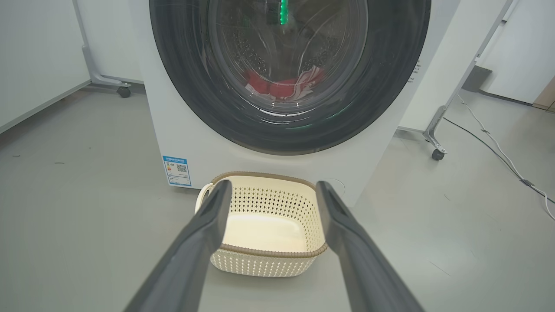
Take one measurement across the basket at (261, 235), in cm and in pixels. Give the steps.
True span: about 22.0 cm
Edge pixels: (261, 173), (261, 276)
Apparent span = 276 - 173 = 103 px
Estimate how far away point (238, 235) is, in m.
0.528
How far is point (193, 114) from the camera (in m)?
0.455
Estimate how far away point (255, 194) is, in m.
0.545
